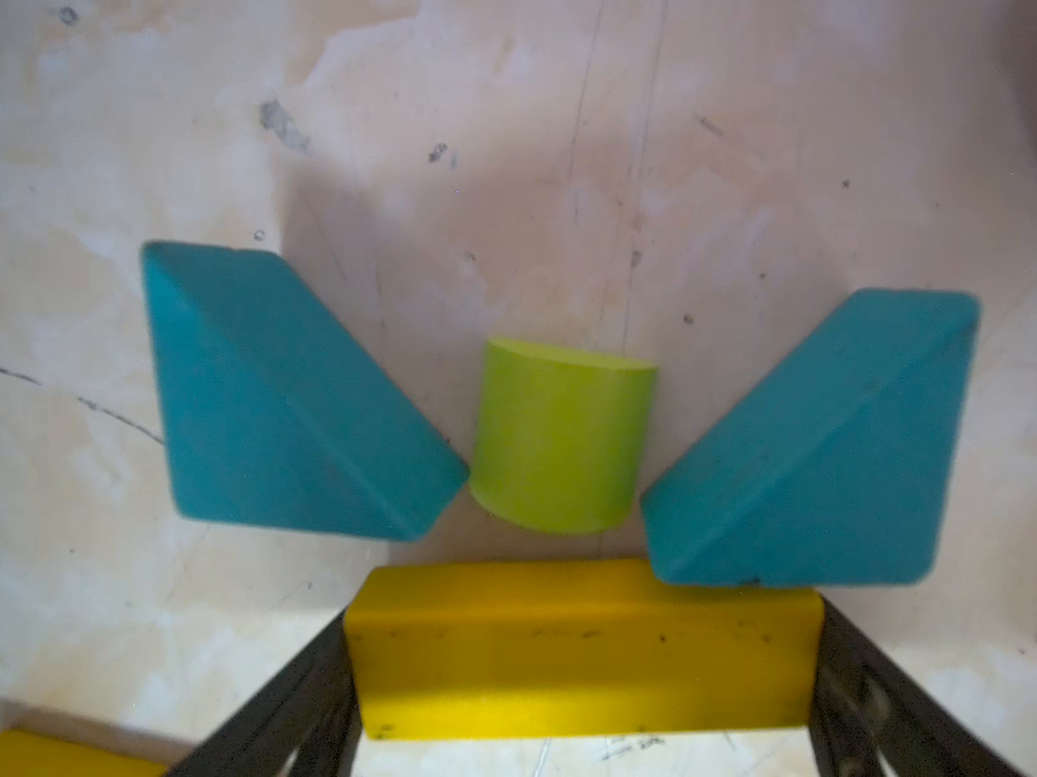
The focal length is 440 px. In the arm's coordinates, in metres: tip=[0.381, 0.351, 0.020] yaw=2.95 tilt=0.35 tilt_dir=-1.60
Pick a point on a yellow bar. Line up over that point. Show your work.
Yellow bar: pixel (584, 672)
Spot straight below the gripper: (573, 631)
Gap right in the picture: about 0.004 m
Gap up in the picture: about 0.002 m
Picture right, in the arm's axes = (cos(yaw), sin(yaw)) = (cos(2.95), sin(2.95)) = (-0.982, 0.190)
Picture up, in the arm's axes = (-sin(yaw), cos(yaw)) = (-0.190, -0.982)
Move = gap right * picture right + gap up * picture up = 0.004 * (-0.982, 0.190) + 0.002 * (-0.190, -0.982) = (-0.004, -0.001) m
Goal = tip + move = (0.381, 0.351) + (-0.004, -0.001) = (0.377, 0.350) m
Distance to move = sqrt((-0.004)^2 + (-0.001)^2) = 0.004 m
Lined up before the move (within 0.02 m)? 0.004 < 0.02, so yes
